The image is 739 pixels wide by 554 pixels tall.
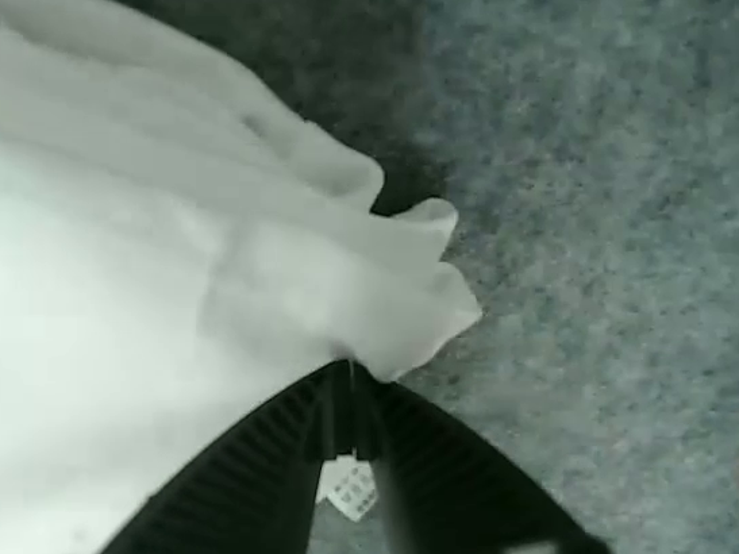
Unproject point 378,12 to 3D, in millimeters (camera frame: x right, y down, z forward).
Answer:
(2, -46, 105)

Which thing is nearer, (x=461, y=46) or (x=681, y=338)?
(x=461, y=46)

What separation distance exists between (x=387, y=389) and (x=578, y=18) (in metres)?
0.077

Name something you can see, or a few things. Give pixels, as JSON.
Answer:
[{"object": "crumpled white shirt", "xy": [135, 260]}]

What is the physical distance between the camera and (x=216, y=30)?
106 millimetres

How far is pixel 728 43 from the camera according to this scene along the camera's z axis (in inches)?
4.27

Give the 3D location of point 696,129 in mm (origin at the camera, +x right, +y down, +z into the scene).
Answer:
(64, -29, 118)

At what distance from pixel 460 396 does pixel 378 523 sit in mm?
57

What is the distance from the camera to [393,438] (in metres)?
0.107

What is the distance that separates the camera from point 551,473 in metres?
0.177

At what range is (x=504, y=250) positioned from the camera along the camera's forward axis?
13.4cm

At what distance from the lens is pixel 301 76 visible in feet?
0.366

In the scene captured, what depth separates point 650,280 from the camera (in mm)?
139

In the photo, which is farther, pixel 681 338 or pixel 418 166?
pixel 681 338

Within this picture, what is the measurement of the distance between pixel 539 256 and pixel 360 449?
57mm

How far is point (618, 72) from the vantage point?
0.111 m

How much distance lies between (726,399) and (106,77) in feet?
0.535
